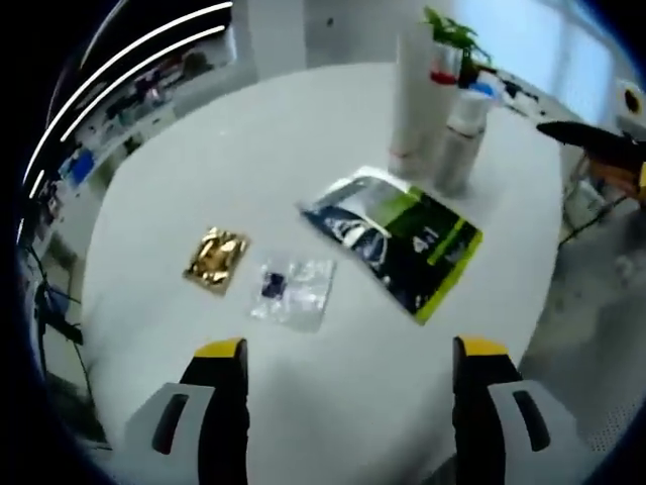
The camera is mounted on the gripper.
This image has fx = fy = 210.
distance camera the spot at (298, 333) 5.8 in
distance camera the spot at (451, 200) 8.6 in
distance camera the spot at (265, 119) 14.8 in
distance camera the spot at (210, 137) 14.3 in
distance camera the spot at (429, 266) 6.7 in
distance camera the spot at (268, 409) 4.5 in
